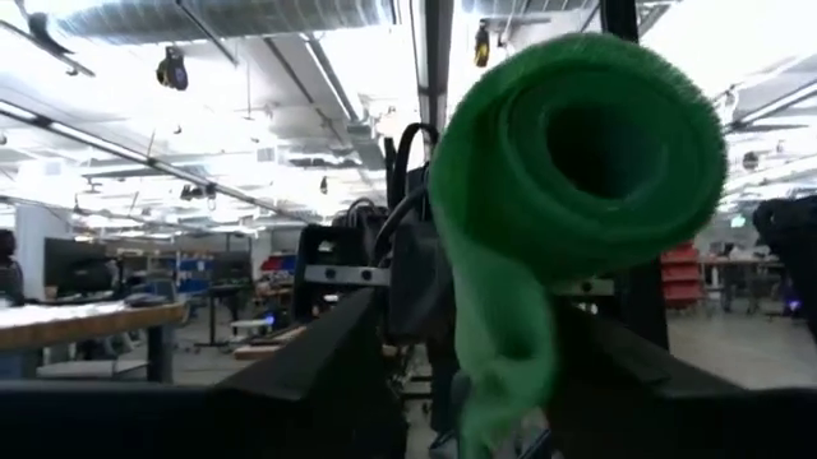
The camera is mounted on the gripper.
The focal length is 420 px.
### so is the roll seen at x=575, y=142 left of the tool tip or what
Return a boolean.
False

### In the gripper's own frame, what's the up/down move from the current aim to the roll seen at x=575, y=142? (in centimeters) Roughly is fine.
5 cm up.

